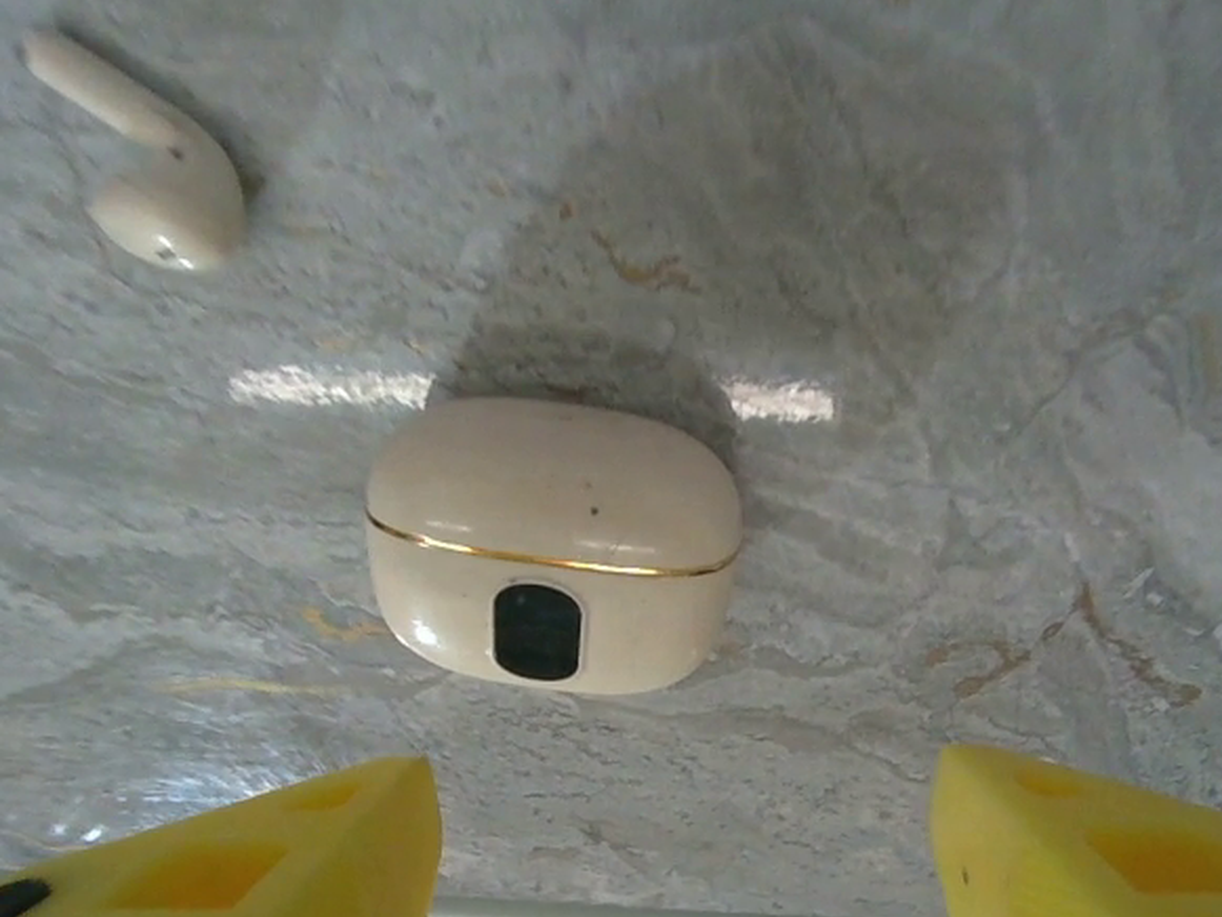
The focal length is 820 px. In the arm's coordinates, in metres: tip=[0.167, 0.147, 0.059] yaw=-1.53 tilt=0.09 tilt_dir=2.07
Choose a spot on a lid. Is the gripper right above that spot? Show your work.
Lid: at (531, 480)
Spot straight below the gripper: (700, 631)
Gap right in the picture ≈ -0.023 m
Gap up in the picture ≈ 0.023 m
Picture right, in the arm's axes = (cos(yaw), sin(yaw)) = (cos(-1.53), sin(-1.53)) = (0.041, -0.999)
Picture up, in the arm's axes = (-sin(yaw), cos(yaw)) = (0.999, 0.041)
Move = gap right × picture right + gap up × picture up = -0.023 × (0.041, -0.999) + 0.023 × (0.999, 0.041) = (0.022, 0.024) m
New position = tip + move = (0.167, 0.147) + (0.022, 0.024) = (0.189, 0.171) m
Length of the move = √(0.022² + 0.024²) = 0.033 m
Lined up (within 0.02 m)? 0.033 ≥ 0.02, so no
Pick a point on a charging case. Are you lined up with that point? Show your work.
Charging case: at (554, 541)
Spot straight below the gripper: (700, 631)
Gap right in the picture ≈ -0.019 m
Gap up in the picture ≈ 0.016 m
Picture right, in the arm's axes = (cos(yaw), sin(yaw)) = (cos(-1.53), sin(-1.53)) = (0.041, -0.999)
Picture up, in the arm's axes = (-sin(yaw), cos(yaw)) = (0.999, 0.041)
Move = gap right × picture right + gap up × picture up = -0.019 × (0.041, -0.999) + 0.016 × (0.999, 0.041) = (0.015, 0.020) m
New position = tip + move = (0.167, 0.147) + (0.015, 0.020) = (0.182, 0.167) m
Length of the move = √(0.015² + 0.020²) = 0.025 m
Lined up (within 0.02 m)? 0.025 ≥ 0.02, so no
